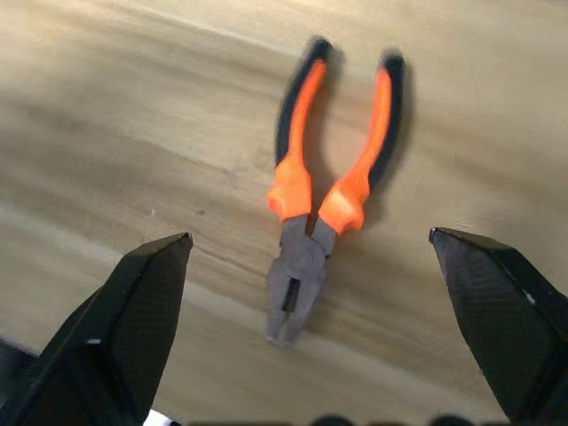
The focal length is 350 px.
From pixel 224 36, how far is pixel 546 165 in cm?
17.4

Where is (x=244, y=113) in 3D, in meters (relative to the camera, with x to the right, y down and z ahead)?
(-0.018, -0.050, 0.175)

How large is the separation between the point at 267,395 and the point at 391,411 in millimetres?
50

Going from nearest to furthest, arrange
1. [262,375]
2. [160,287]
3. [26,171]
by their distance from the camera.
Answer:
[160,287] → [262,375] → [26,171]

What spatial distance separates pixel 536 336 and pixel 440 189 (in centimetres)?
10.3

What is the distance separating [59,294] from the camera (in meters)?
0.161

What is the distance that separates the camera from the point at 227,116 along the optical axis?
0.176 meters

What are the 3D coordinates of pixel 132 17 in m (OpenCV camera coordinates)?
(-0.084, -0.112, 0.196)

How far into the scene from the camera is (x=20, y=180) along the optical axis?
174mm

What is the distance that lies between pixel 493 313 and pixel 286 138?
0.357 feet

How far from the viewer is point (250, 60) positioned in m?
0.185

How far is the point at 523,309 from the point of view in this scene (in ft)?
0.217

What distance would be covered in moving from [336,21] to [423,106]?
0.222 feet

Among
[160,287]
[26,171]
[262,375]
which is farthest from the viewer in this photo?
[26,171]

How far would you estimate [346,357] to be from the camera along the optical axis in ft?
0.468

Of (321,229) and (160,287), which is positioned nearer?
(160,287)

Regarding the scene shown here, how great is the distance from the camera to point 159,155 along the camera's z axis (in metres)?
0.172

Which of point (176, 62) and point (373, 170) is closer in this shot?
point (373, 170)

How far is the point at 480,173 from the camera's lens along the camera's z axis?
15.9 centimetres

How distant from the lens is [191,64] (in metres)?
0.187

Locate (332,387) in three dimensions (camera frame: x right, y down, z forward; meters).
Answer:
(0.021, 0.071, 0.141)

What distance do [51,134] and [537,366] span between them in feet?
0.704

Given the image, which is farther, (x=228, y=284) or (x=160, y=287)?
(x=228, y=284)
